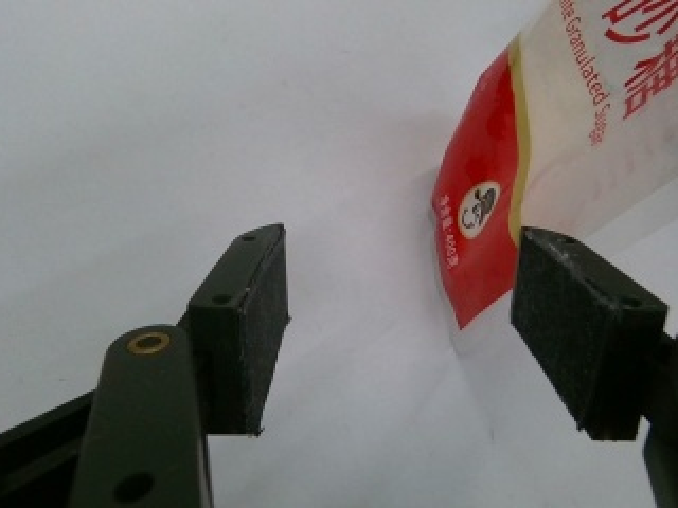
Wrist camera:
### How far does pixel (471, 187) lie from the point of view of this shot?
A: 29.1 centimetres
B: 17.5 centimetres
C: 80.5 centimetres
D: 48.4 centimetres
B: 17.5 centimetres

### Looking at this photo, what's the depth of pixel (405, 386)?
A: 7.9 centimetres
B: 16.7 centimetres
B: 16.7 centimetres

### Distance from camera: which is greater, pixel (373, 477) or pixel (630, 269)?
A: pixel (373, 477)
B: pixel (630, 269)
B: pixel (630, 269)

